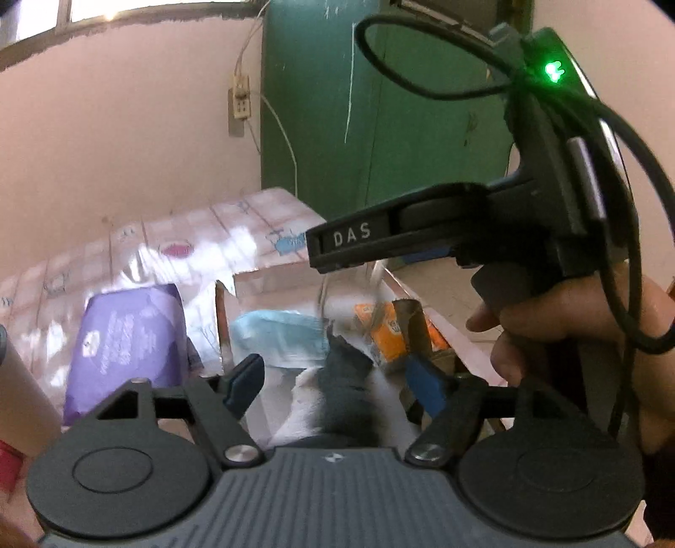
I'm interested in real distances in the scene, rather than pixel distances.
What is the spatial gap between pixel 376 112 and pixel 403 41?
0.625ft

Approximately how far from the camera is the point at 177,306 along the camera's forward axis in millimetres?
259

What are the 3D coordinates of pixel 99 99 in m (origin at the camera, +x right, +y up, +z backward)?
(-0.752, 0.600, -0.644)

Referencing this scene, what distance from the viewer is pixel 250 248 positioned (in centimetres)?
44.6

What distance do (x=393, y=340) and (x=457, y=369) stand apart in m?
0.065

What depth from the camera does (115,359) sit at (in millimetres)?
185

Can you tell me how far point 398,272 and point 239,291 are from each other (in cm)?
90.0

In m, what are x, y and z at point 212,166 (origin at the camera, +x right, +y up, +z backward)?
(-0.467, 0.457, -1.051)

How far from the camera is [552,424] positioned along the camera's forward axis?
61 mm

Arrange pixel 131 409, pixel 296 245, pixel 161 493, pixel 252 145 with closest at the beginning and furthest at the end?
1. pixel 161 493
2. pixel 131 409
3. pixel 296 245
4. pixel 252 145

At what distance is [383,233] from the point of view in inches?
5.53

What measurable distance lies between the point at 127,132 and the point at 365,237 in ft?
3.490

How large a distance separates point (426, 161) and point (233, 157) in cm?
71.8

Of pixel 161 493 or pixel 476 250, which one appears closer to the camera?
pixel 161 493

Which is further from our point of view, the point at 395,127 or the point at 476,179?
the point at 476,179

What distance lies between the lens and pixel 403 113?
661mm

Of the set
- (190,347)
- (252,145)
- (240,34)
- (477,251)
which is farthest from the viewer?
(252,145)

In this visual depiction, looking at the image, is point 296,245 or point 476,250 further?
point 296,245

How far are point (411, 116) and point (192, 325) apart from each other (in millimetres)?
675

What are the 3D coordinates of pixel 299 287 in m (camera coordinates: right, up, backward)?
(-0.046, 0.002, -0.375)

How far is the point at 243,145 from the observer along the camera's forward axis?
3.544ft

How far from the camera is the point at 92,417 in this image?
0.201ft

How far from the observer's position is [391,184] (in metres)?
0.781
